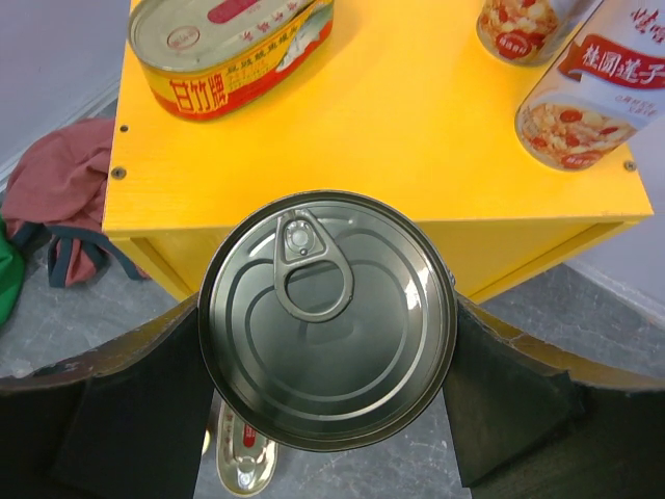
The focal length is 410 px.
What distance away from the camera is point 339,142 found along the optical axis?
25.9cm

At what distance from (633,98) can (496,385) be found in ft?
0.65

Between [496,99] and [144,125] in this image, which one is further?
[496,99]

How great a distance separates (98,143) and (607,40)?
564 mm

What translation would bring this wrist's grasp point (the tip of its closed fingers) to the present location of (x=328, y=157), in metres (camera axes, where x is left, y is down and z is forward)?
(0.000, -0.075, 0.106)

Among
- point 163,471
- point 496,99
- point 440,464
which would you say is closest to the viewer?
point 163,471

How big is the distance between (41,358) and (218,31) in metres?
0.50

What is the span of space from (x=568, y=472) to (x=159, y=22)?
0.27 meters

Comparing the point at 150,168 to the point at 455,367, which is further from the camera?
the point at 150,168

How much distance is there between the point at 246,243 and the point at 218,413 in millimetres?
461

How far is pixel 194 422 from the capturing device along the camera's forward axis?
0.11 meters

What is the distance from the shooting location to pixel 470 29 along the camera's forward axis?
0.31 meters

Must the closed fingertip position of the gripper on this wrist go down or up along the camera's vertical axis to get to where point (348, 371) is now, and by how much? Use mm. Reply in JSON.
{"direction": "down", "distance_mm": 18}

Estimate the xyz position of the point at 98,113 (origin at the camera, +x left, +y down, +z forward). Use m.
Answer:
(0.385, -0.225, 0.661)

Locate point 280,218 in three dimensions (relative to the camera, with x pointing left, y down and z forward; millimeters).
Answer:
(15, -9, 117)

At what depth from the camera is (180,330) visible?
0.10 meters

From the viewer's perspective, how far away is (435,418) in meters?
0.54

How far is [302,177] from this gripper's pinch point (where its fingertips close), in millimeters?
118

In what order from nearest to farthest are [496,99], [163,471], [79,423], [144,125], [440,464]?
[79,423], [163,471], [144,125], [496,99], [440,464]

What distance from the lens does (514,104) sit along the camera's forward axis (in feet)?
0.94

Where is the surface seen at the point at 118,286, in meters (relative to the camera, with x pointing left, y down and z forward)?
(0.295, 0.049, 0.557)

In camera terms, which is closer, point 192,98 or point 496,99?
point 192,98

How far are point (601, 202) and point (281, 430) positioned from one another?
0.26 meters

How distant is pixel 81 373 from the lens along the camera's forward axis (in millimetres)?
72

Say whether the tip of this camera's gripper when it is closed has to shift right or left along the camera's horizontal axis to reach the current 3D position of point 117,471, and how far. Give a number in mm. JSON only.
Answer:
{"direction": "left", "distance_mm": 38}

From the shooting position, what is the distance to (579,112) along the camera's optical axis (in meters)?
0.23

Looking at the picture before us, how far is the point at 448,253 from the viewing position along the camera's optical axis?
323 millimetres
